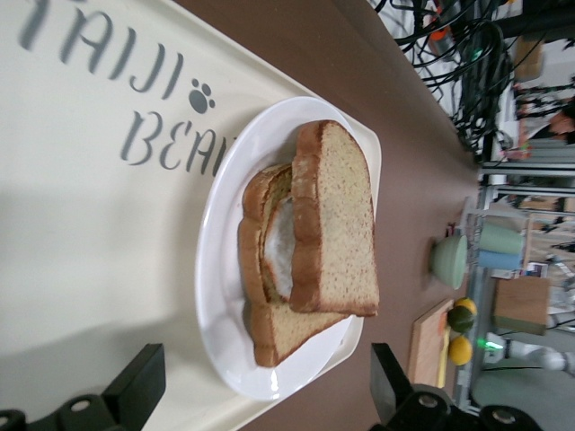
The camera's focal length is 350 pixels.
1. How far does the camera sit from the plate at 220,305?
213 millimeters
2. In three-dimensional space, how far apart are the top slice at 341,224 and the plate at 220,305?
100 millimeters
3. how far is the spot at pixel 112,38 from the spot at pixel 468,226 in real life
1034 millimeters
4. What's the camera's distance to the top slice at 341,224?
249 millimeters
5. Does the spot at pixel 47,412 appear deeper in the image than the spot at pixel 468,226? True or false?
False
6. Estimate depth: the spot at pixel 377,335.
520 millimeters
7. What is the distance between the camera and the spot at pixel 127,182?
176 millimeters
